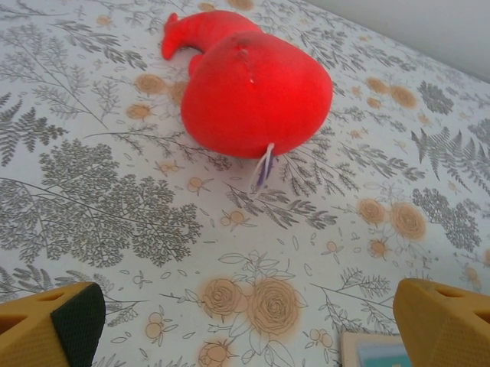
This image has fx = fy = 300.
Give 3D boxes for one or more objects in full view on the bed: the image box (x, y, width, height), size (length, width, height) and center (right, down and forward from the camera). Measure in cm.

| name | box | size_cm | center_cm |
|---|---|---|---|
| red plush toy | [162, 11, 171, 160] | [21.7, 10.1, 10.0] | [-2.5, -10.9, 27.6] |

